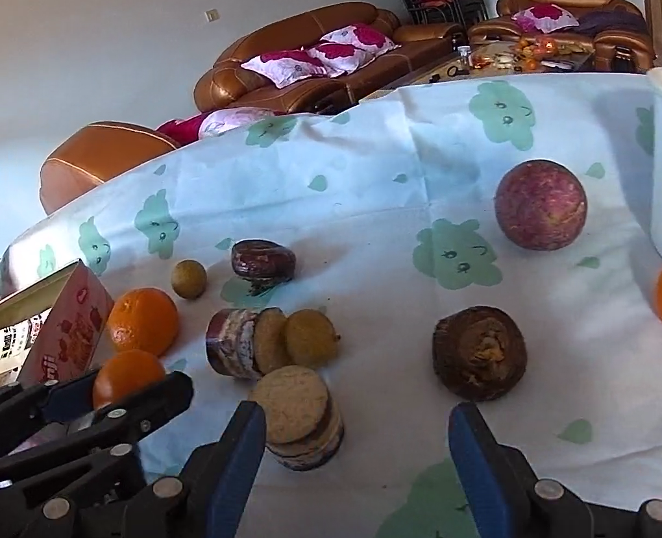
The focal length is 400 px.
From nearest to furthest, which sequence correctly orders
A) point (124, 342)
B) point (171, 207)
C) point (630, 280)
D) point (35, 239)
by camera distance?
point (630, 280) → point (124, 342) → point (171, 207) → point (35, 239)

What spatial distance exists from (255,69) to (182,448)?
2.55 metres

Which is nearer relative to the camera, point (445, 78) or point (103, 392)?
point (103, 392)

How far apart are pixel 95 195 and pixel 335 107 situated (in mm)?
1979

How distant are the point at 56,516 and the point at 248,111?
152.7 cm

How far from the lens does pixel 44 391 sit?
0.464 ft

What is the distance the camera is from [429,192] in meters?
0.26

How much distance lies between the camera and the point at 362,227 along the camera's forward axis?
264 mm

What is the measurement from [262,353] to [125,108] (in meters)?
2.61

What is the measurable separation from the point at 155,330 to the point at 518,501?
0.689 ft

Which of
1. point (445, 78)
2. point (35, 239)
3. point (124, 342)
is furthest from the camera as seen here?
point (445, 78)

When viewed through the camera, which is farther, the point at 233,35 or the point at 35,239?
the point at 233,35

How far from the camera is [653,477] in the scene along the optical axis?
3.63 inches

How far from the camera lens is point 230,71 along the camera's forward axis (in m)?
2.31

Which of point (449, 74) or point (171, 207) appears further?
point (449, 74)

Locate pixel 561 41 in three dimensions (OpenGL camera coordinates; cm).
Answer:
(117.5, 124.3, -160.0)

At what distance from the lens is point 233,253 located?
0.24 meters

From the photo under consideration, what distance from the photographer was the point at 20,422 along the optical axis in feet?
0.41

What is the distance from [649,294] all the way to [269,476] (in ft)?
0.66

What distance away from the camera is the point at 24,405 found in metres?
0.13

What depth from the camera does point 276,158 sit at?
0.929 feet

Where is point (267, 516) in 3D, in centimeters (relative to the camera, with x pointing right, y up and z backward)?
(-2.7, -9.6, -13.3)

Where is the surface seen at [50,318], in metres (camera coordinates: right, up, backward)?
(-0.195, -0.029, -0.224)
